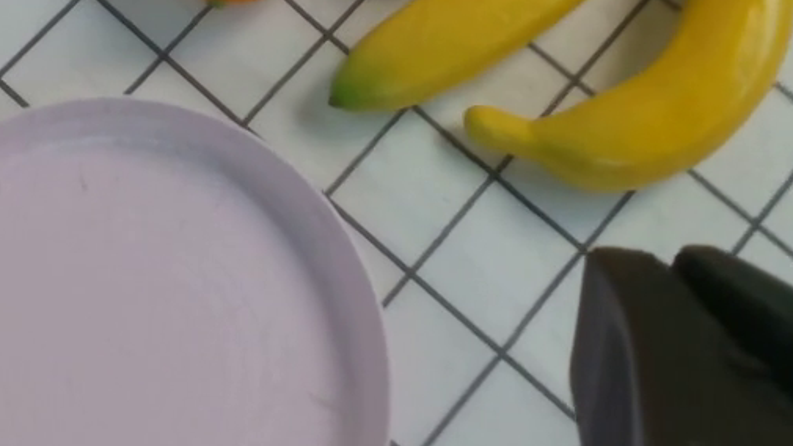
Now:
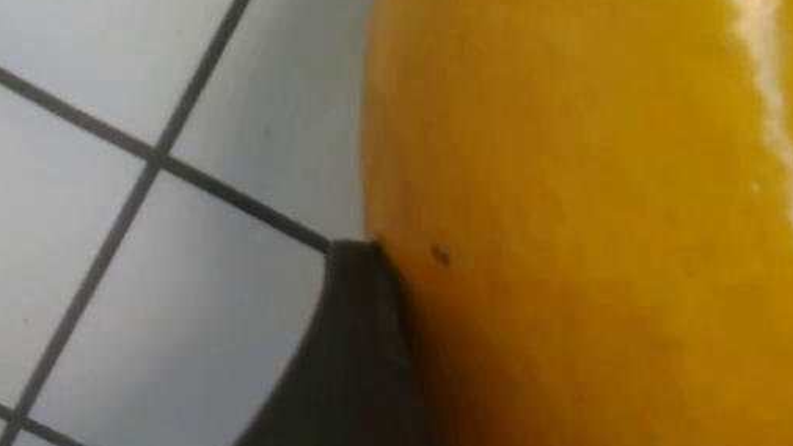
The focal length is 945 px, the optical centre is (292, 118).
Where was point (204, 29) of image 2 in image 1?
out of view
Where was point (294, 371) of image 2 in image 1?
on the gripper
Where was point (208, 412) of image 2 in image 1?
out of view
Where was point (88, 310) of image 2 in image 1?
out of view
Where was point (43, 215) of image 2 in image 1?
out of view
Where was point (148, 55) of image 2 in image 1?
out of view
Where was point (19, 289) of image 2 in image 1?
out of view
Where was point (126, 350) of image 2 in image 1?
out of view
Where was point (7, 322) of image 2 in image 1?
out of view
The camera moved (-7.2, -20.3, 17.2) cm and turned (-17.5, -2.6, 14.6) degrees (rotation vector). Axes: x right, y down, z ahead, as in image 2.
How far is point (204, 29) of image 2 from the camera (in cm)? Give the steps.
Match in image 1: out of view, so can't triangulate
Depth by eye ≈ 13.9 cm
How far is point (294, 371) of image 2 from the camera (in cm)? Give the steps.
Match in image 1: it moves with the camera, so can't triangulate
Depth by eye ≈ 8.0 cm
